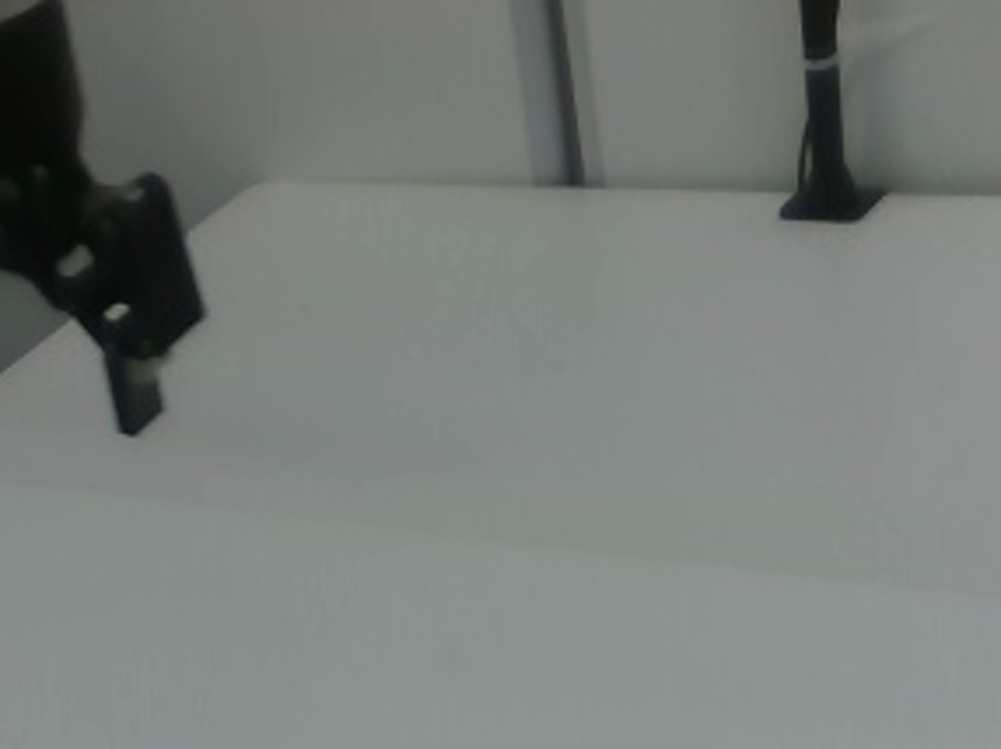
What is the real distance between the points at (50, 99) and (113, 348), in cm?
9.3
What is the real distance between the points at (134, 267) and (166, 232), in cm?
2.0
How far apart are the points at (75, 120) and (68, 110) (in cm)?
0.6
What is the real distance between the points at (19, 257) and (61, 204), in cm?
2.9
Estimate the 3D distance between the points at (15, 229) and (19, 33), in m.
0.073
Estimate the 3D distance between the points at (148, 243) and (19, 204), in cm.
4.9
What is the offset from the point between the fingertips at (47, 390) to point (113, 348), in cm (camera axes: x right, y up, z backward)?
3.3, 0.8, 5.8
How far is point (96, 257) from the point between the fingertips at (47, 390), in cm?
7.0
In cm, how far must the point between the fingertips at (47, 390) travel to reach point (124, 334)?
7.3
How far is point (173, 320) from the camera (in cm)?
76.2
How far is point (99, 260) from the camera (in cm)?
77.0
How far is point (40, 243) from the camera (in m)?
0.758
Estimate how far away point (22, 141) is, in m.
0.723
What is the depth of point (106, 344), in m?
0.772
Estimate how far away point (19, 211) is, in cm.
75.2
